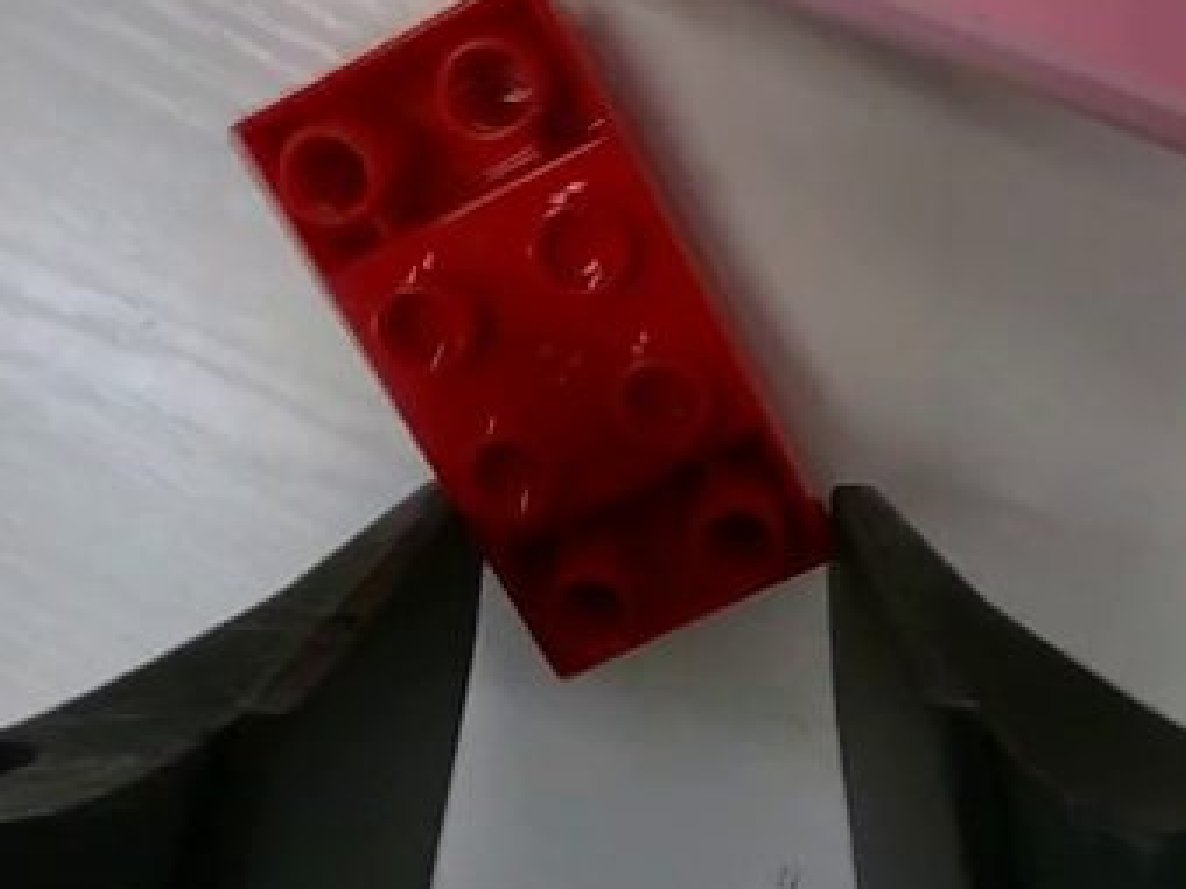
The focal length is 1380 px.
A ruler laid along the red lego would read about 2.5 inches.
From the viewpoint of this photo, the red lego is 5.2 inches away.
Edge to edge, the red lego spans 1.2 inches.
